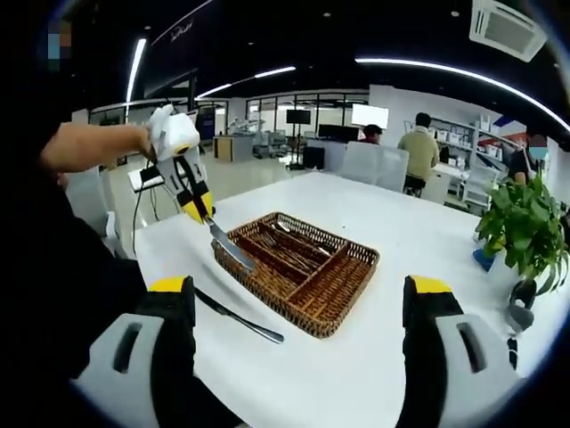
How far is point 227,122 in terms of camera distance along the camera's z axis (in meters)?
5.846

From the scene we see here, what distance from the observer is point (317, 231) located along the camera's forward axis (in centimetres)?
53.0

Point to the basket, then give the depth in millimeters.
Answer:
(352, 275), 412 millimeters

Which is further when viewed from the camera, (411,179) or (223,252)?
(411,179)

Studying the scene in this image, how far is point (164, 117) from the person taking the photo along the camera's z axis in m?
0.201

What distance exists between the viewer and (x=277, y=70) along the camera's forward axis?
4112 mm

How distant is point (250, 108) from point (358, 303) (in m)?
6.740

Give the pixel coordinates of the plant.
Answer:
[525, 218]

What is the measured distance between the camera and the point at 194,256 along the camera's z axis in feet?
1.464

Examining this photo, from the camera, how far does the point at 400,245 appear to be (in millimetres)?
530

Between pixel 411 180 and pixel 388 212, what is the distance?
164.8 cm

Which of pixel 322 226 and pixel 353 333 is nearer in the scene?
pixel 353 333

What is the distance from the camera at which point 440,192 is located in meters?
2.184

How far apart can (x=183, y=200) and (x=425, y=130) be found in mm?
2418

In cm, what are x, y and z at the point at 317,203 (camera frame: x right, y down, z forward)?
(9.8, 2.2, 82.5)

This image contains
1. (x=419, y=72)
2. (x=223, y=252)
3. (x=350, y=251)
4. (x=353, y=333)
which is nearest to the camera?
(x=353, y=333)

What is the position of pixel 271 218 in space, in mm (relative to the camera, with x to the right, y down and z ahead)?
(-75, 60, 589)

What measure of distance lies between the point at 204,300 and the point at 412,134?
242.0 cm

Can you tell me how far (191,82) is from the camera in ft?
2.198
